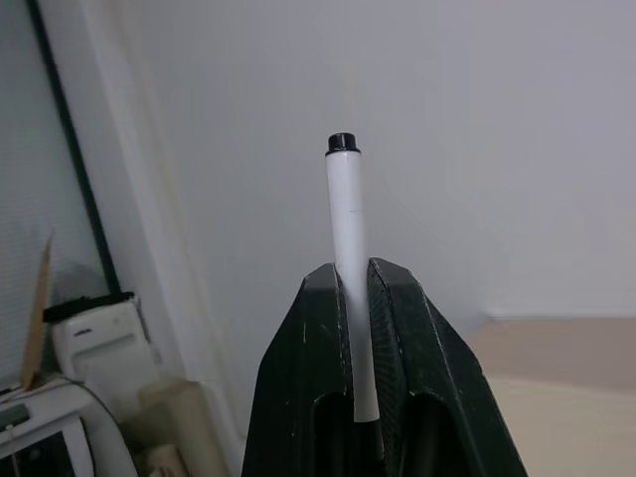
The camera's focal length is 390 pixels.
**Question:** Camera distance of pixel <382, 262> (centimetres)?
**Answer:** About 8.8 centimeters

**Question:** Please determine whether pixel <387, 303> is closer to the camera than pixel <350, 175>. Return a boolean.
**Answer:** True

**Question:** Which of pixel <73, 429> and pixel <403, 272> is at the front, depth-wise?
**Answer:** Pixel <403, 272>

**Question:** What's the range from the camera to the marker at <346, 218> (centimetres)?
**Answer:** About 9.5 centimeters

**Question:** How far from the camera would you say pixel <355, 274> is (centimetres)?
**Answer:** About 9.4 centimeters

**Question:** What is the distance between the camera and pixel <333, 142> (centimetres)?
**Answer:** About 9.9 centimeters

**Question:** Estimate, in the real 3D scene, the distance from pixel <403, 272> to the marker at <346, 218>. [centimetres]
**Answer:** About 2.0 centimeters

